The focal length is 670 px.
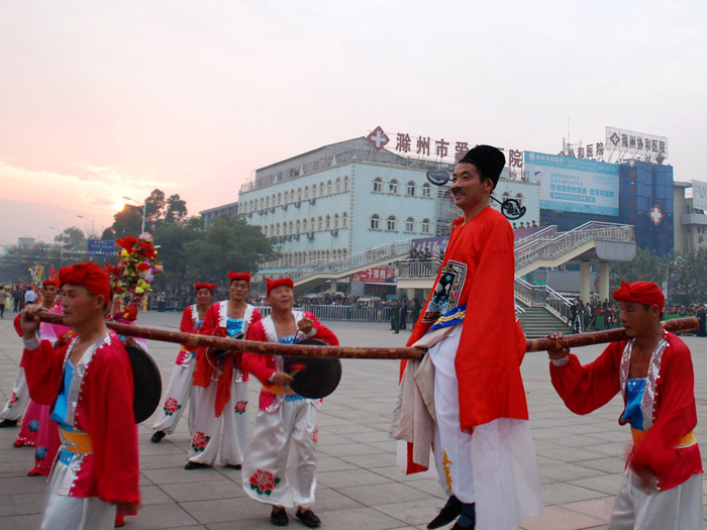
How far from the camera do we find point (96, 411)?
9.57ft

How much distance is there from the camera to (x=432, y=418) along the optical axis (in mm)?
3494

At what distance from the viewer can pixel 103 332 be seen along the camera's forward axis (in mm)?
3114

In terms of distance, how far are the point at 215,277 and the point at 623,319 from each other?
49.0m

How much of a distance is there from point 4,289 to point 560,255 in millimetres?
29126

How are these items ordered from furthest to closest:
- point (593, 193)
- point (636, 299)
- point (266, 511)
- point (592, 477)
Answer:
point (593, 193)
point (592, 477)
point (266, 511)
point (636, 299)

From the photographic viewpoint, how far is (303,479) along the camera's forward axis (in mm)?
4781

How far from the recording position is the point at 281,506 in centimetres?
461

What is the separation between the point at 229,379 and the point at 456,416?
3.49 meters

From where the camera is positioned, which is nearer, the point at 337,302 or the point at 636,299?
the point at 636,299

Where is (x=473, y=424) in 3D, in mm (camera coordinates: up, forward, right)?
(-751, 3128, 563)

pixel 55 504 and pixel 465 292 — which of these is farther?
pixel 465 292

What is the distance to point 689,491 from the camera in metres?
3.25

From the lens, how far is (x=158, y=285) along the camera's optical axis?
2457 inches

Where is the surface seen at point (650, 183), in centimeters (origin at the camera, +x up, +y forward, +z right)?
(814, 6598, 2960)

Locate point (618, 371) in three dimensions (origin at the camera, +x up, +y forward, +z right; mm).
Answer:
(-592, 3703, 1480)

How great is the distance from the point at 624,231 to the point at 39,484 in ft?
110

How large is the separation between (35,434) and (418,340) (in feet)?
15.3

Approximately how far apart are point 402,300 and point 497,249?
32.4 metres

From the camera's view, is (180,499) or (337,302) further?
(337,302)

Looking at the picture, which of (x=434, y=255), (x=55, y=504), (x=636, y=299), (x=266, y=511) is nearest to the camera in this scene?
(x=55, y=504)

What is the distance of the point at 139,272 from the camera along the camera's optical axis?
21.1ft

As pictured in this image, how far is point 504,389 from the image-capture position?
3.20m
